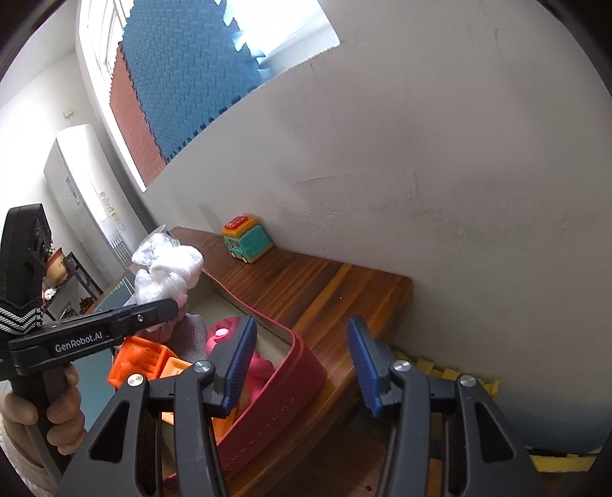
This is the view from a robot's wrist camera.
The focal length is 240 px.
Q: I'm trying to figure out if the bench @ (325, 282) or point (453, 227) is closer to the camera. Which?
A: Point (453, 227)
Q: Give me the range from the camera to point (327, 105).
A: 15.7cm
